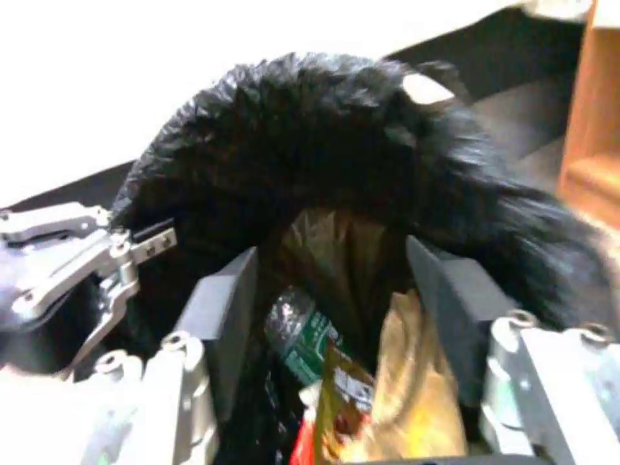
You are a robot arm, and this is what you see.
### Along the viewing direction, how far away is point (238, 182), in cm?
about 21.6 cm

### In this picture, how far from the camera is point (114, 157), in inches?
about 22.1 in

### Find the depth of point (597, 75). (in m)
about 0.623 m

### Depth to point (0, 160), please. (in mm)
about 508 mm

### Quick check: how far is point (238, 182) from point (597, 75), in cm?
about 76.4 cm

